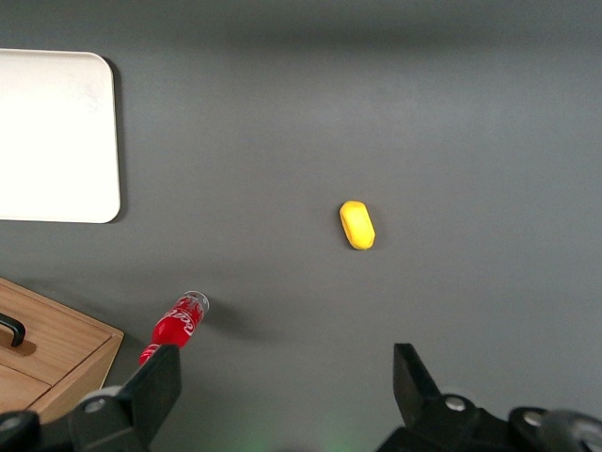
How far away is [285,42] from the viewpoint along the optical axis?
55.9 centimetres

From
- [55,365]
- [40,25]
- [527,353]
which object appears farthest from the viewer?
[527,353]

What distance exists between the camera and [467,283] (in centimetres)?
63.4

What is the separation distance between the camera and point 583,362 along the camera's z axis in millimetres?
665

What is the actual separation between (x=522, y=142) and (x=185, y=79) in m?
0.553

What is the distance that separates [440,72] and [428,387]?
57.4 cm

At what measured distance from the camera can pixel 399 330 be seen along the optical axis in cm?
65.0

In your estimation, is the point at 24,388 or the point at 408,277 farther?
the point at 408,277

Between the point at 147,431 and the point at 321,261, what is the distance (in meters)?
0.517

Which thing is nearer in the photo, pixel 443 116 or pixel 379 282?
pixel 443 116

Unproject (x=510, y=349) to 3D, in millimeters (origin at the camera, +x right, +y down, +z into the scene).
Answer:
(376, 227, 659)

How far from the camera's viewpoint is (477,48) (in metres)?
0.562

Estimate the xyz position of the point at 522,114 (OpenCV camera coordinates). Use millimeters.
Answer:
(351, -181, 581)

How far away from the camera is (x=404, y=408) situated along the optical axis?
0.118 metres

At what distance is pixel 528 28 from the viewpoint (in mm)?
558

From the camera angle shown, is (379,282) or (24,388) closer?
(24,388)

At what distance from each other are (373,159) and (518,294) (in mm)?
355

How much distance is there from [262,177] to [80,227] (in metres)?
0.324

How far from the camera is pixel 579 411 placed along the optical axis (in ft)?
2.246

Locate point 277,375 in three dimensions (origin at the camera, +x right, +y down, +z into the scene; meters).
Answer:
(-0.053, 0.274, 0.666)

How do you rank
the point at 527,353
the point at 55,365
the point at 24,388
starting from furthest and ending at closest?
the point at 527,353, the point at 55,365, the point at 24,388

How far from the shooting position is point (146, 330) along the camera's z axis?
0.648 metres

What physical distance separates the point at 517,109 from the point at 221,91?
1.562 feet
